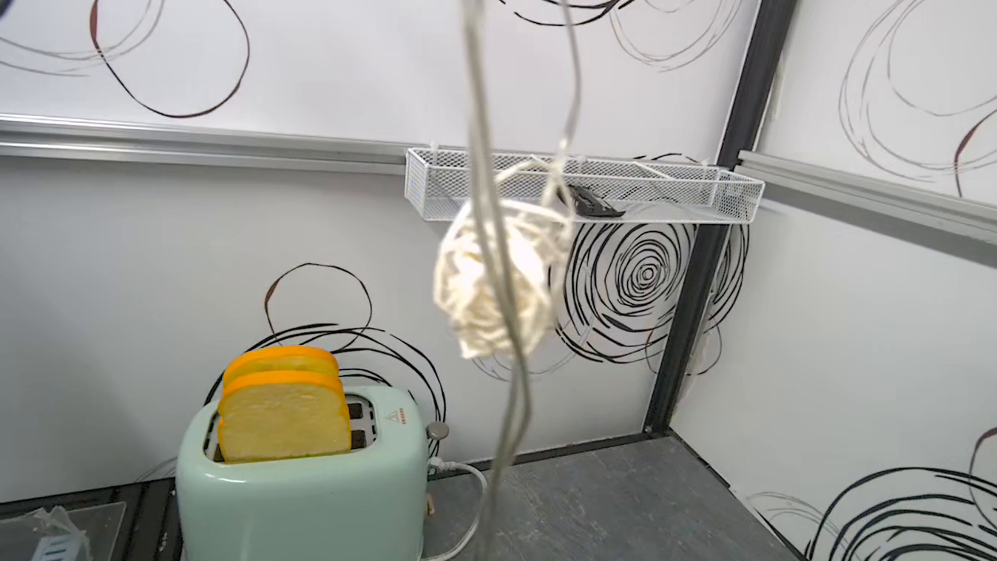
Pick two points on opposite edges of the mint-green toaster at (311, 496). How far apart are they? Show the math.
True size ~ 21.2 cm
Edge pixels: (180, 512), (425, 483)
Apparent size = sqrt((425 - 180)**2 + (512 - 483)**2) = 247 px
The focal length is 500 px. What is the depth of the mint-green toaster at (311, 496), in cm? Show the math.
Distance = focal length * true size / apparent size = 500 * 21.2 / 247 = 42.9 cm
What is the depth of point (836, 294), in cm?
62.5
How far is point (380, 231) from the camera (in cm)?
58.6
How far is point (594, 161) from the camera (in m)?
0.613
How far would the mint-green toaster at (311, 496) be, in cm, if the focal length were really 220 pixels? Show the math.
Distance = focal length * true size / apparent size = 220 * 21.2 / 247 = 18.9 cm
